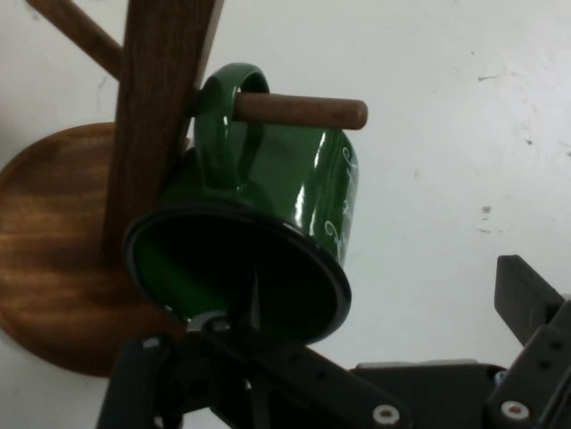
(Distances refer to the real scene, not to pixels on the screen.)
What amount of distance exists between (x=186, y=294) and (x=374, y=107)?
0.28 m

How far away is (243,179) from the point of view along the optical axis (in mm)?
194

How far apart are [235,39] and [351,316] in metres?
0.24

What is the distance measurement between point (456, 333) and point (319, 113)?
0.25 metres

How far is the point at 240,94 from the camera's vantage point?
0.19 m

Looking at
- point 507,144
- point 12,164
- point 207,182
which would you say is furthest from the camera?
point 507,144

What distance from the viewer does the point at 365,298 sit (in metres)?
0.36

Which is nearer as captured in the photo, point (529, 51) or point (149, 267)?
point (149, 267)

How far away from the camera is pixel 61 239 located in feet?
0.90

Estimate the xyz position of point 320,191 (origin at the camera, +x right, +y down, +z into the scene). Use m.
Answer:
(0.013, -0.009, 0.208)

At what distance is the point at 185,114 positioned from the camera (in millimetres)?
195

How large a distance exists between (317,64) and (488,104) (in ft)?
0.58

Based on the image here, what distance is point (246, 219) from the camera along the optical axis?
0.19 metres

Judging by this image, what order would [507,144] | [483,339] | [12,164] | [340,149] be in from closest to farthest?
1. [340,149]
2. [12,164]
3. [483,339]
4. [507,144]

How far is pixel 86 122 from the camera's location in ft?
1.07

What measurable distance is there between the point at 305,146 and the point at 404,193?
8.64 inches

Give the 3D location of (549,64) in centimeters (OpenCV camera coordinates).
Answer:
(28.3, -16.0, 58.6)

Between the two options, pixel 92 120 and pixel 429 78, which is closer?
pixel 92 120

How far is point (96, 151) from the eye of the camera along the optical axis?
30.7 cm

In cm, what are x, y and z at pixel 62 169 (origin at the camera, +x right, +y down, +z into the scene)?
(-12.1, -2.4, 29.5)

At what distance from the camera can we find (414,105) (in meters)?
0.47

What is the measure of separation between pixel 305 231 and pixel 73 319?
13.7cm

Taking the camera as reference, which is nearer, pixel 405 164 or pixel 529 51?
pixel 405 164
